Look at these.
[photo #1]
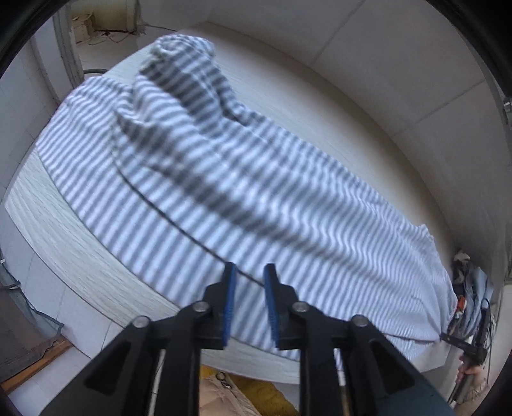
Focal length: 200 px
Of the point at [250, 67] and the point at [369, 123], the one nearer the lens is the point at [250, 67].
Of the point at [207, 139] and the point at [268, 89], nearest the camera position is the point at [207, 139].
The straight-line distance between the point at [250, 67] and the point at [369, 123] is 21.2 centimetres.
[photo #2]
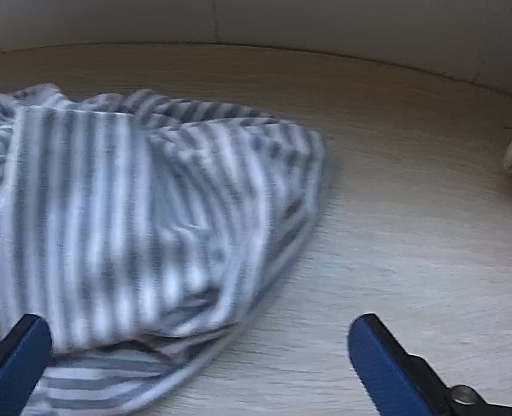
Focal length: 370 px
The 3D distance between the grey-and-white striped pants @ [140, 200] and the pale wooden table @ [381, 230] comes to 12.0 centimetres.
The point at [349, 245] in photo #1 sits 17.6 centimetres from the camera.
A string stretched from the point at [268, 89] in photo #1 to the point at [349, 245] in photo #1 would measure 19.6 centimetres.
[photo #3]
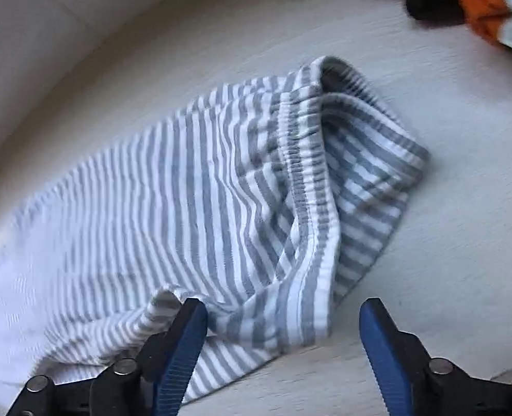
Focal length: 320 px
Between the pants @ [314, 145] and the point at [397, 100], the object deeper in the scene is the point at [397, 100].
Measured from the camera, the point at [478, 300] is 12.5 centimetres away.
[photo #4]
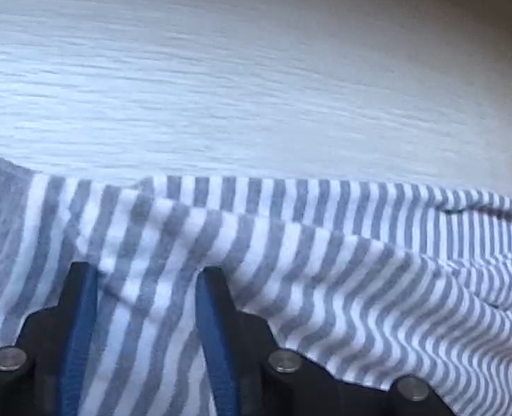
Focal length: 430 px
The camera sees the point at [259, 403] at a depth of 7.7 centimetres.
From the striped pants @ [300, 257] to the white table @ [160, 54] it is 8.2 centimetres.
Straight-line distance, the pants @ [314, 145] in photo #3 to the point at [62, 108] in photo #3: 27.8 centimetres.
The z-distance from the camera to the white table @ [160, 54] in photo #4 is 14.0 centimetres.
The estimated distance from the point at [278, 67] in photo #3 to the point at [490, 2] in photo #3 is 14.2 centimetres.
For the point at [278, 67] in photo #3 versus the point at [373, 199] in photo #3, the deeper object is the point at [278, 67] in photo #3.
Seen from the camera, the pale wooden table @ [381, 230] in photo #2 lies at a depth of 18.4 centimetres.
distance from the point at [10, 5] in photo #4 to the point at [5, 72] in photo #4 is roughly 2.8 centimetres
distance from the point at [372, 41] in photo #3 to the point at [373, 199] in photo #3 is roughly 11.2 centimetres
